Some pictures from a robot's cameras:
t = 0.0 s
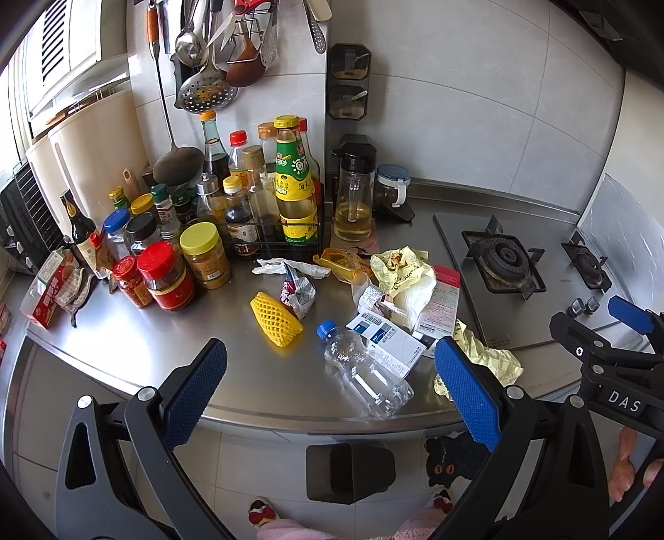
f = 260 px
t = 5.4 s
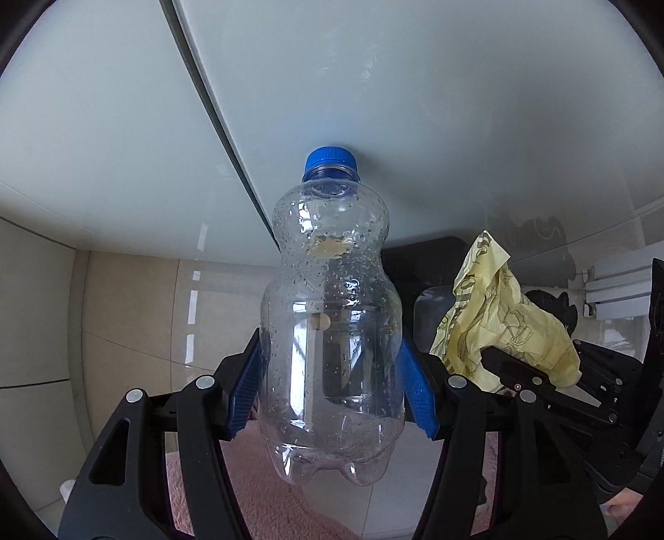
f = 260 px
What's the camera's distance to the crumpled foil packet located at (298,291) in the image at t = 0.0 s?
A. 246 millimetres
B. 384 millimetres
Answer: B.
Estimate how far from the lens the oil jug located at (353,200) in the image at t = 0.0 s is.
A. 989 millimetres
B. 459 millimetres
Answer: B.
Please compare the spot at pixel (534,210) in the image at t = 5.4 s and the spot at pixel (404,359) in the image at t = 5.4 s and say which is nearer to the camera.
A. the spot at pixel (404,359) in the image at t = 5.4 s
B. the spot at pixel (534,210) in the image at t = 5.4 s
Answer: A.
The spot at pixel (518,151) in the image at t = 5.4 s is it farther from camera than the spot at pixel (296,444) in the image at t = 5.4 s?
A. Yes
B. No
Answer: A.
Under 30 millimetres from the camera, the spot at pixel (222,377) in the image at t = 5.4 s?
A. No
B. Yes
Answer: A.
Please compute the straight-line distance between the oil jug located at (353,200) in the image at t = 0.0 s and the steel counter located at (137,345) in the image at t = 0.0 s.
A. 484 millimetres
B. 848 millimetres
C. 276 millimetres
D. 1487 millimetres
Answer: A.
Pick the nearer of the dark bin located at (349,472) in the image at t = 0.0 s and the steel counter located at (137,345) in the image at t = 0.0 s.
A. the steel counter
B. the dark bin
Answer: A.
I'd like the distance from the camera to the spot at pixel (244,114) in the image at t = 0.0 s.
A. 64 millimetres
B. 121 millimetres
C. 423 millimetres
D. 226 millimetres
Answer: C.
